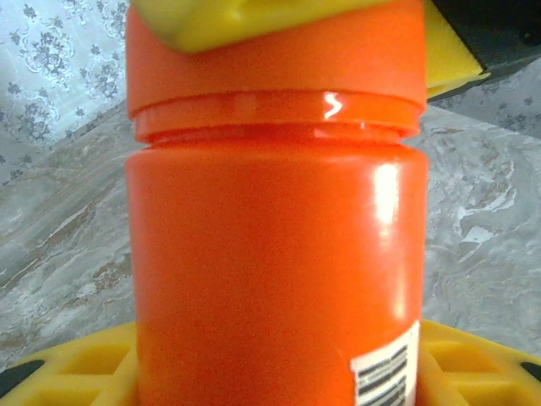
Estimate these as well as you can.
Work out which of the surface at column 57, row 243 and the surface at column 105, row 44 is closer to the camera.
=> the surface at column 57, row 243
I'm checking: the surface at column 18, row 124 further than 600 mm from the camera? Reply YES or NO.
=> NO
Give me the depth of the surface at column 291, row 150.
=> 46 mm
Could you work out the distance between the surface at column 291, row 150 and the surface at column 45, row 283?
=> 354 mm
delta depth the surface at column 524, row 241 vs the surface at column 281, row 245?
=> 309 mm
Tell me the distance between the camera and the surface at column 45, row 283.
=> 311 mm
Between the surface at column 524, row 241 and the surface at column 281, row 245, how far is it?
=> 412 mm
